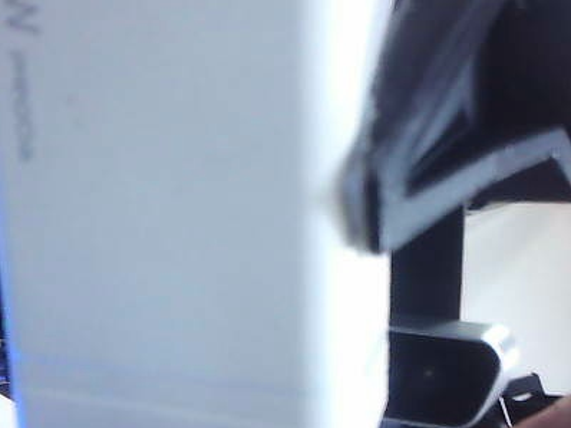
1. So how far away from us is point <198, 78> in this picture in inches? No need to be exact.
3
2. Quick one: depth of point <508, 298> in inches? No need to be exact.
151
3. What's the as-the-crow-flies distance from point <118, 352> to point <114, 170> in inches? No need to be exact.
1
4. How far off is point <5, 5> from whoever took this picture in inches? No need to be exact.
3
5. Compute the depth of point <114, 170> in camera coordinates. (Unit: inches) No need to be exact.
3
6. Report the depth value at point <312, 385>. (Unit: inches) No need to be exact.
3
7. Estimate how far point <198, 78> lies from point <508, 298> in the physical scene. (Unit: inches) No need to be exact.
158
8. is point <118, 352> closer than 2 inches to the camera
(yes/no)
No
